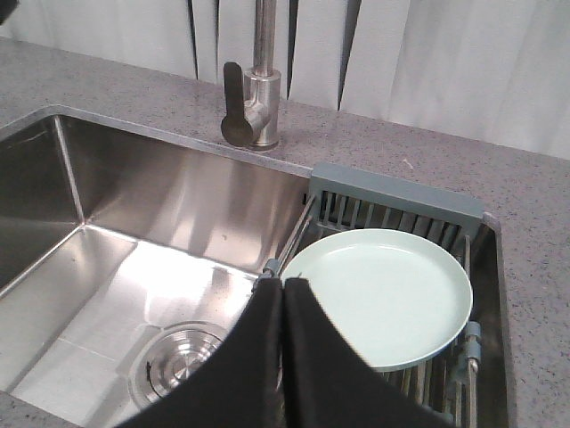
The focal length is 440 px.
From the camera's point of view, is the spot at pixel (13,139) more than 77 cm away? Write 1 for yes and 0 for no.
0
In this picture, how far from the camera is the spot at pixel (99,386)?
51.8 cm
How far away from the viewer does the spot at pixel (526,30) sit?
53.2 cm
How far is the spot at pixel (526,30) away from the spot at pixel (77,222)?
68.8 cm
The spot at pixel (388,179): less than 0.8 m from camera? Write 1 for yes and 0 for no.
1
